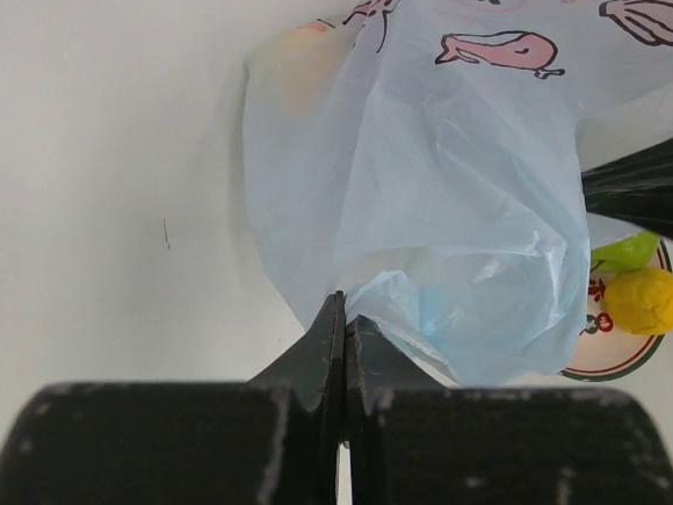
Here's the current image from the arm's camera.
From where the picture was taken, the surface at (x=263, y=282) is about 36.6 centimetres away.
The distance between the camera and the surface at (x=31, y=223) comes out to 33.9 centimetres.
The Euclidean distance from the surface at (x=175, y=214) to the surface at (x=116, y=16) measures 18.2 centimetres.
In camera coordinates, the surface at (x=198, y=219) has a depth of 36.6 centimetres.
